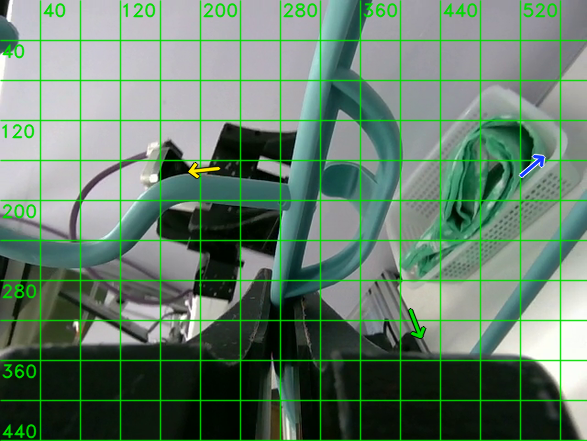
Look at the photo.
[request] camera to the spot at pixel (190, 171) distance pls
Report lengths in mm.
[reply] 413 millimetres
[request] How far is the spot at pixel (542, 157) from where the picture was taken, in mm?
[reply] 493 millimetres
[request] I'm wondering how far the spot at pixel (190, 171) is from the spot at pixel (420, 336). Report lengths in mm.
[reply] 574 millimetres
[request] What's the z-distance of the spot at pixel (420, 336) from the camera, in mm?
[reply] 731 millimetres
